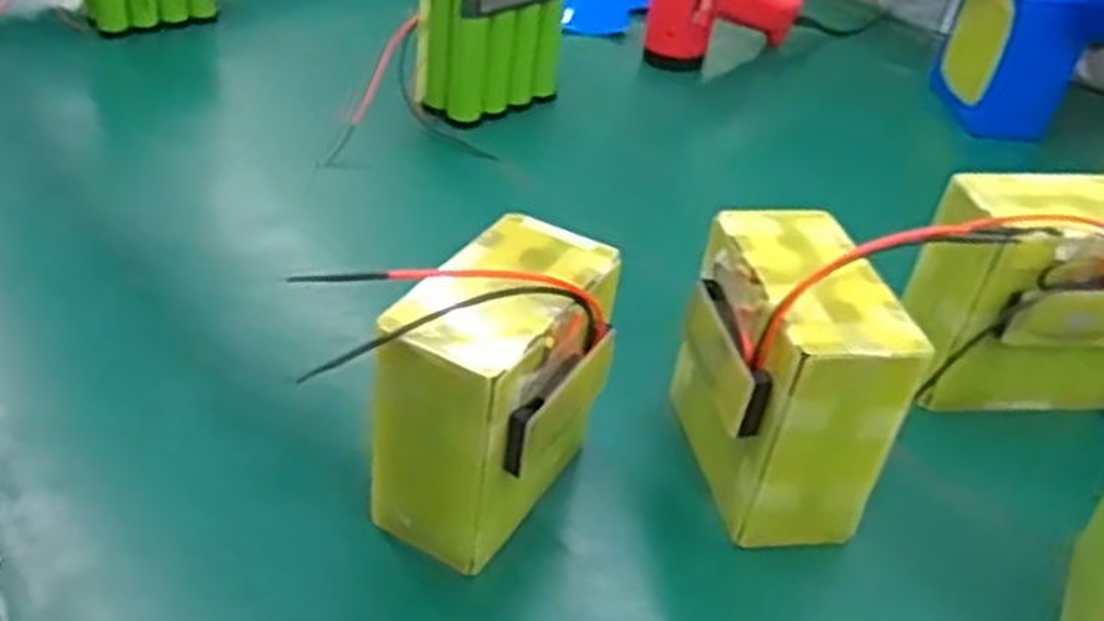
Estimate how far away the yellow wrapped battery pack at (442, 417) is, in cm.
58.8
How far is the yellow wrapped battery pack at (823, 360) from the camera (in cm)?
60.5
